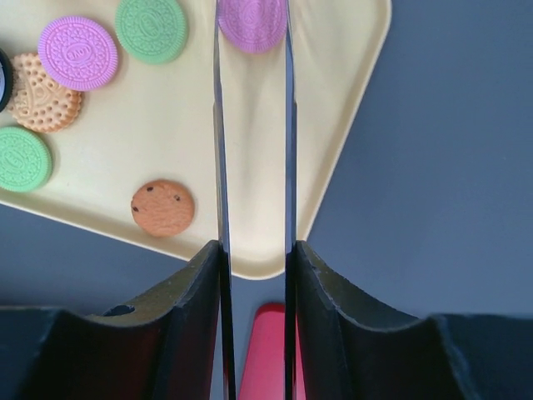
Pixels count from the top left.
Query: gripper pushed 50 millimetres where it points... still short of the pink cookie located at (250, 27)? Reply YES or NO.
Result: YES
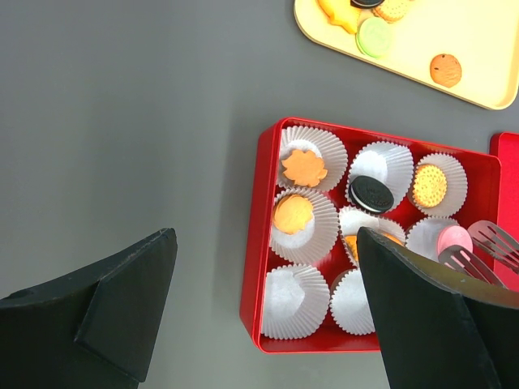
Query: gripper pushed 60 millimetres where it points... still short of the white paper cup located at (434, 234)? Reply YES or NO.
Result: YES
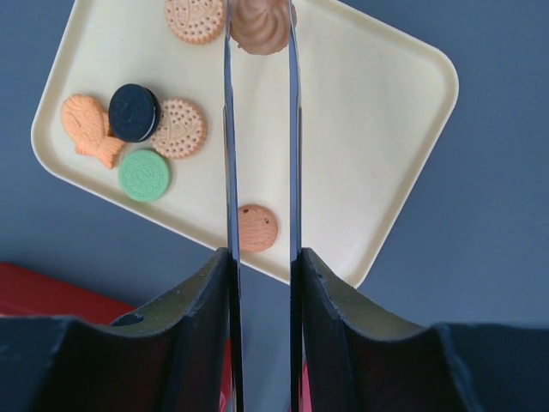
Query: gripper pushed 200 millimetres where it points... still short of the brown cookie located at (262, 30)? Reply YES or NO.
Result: NO
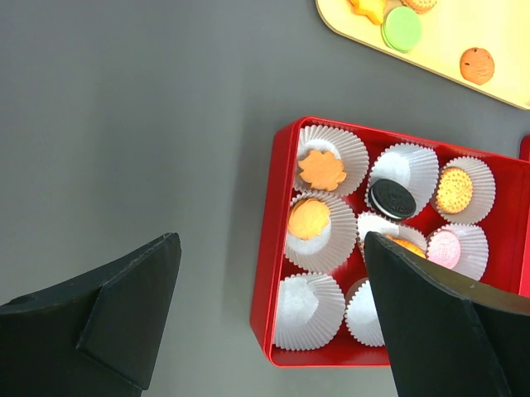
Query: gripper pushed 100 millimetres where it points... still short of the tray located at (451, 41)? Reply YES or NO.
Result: YES
